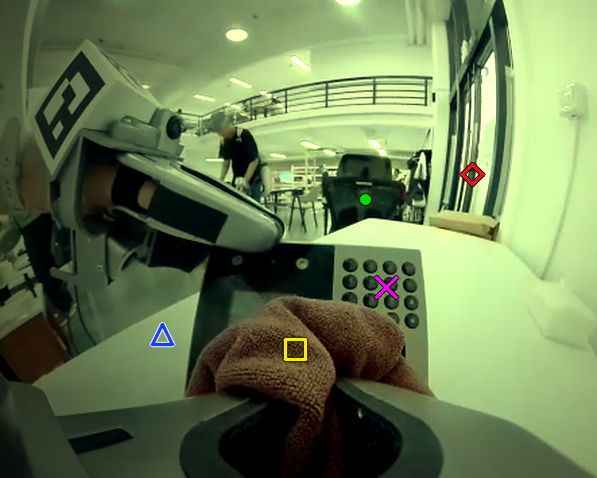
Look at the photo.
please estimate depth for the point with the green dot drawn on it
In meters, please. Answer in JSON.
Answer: {"result_m": 1.30}
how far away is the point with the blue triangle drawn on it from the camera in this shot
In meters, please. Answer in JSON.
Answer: {"result_m": 0.20}
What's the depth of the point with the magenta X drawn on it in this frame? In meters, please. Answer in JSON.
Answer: {"result_m": 0.12}
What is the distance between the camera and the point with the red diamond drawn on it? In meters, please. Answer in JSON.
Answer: {"result_m": 1.87}
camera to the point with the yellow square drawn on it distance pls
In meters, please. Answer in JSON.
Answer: {"result_m": 0.08}
